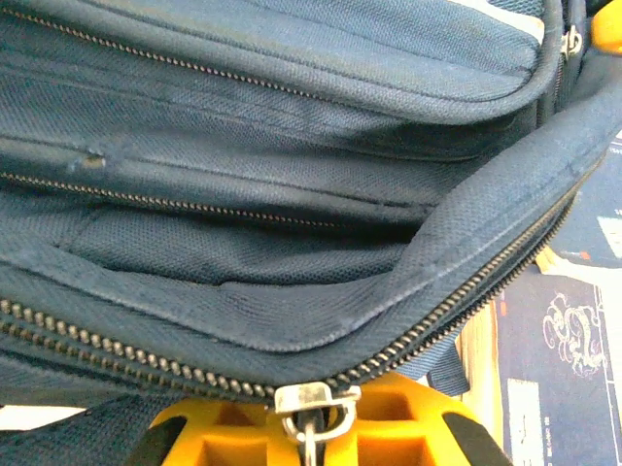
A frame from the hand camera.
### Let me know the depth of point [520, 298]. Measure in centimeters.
It's 24.5 cm away.

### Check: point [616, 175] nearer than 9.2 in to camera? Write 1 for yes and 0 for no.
0

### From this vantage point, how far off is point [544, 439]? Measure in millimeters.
About 231 mm.

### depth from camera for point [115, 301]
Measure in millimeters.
I'd estimate 56 mm.

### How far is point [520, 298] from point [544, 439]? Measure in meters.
0.086 m or so.

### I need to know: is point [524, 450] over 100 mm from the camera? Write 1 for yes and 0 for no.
1

